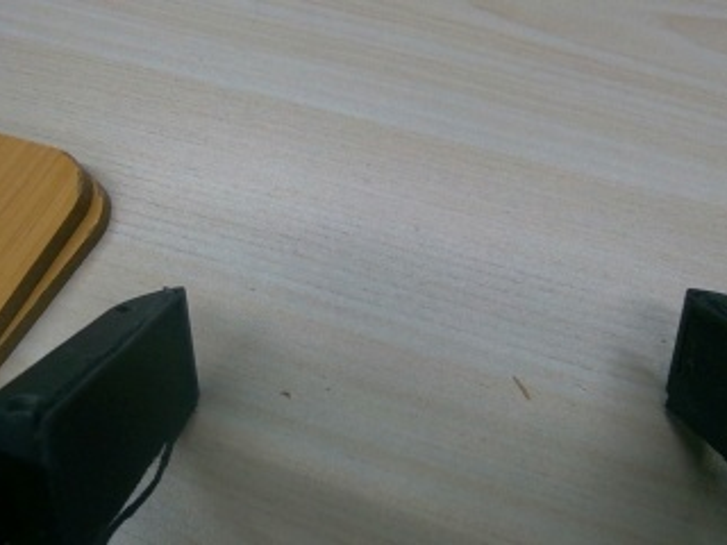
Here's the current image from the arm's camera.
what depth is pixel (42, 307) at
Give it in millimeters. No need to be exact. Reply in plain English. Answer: Maybe 108 mm.
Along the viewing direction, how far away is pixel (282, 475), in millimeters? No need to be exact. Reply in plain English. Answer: Pixel (282, 475) sits about 92 mm away.
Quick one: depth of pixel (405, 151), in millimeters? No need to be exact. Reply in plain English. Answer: Roughly 124 mm.
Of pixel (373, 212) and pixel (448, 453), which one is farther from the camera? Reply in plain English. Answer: It's pixel (373, 212).
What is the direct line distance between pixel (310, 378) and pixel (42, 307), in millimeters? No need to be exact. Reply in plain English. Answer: About 60 mm.
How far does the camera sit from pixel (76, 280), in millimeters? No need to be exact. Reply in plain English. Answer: Depth: 112 mm.
